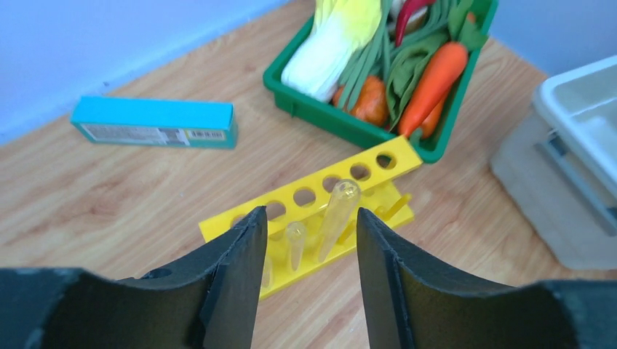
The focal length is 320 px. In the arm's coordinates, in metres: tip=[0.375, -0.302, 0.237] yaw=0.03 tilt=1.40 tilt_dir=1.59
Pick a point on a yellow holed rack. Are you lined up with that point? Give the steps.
Yellow holed rack: pixel (382, 199)
Going straight down, the gripper lands at: (300, 292)
Error right in the picture ≈ 0.098 m
Error up in the picture ≈ 0.109 m
Picture right, in the arm's axes = (cos(yaw), sin(yaw)) = (cos(0.03), sin(0.03)) = (1.000, 0.030)
Picture up, in the arm's axes = (-sin(yaw), cos(yaw)) = (-0.030, 1.000)
Move = error right × picture right + error up × picture up = 0.098 × (1.000, 0.030) + 0.109 × (-0.030, 1.000) = (0.095, 0.112) m
Target = tip + move = (0.375, -0.302) + (0.095, 0.112) = (0.470, -0.190) m
Distance to move = √(0.095² + 0.112²) = 0.147 m
Lined up (within 0.02 m)? 0.147 ≥ 0.02, so no
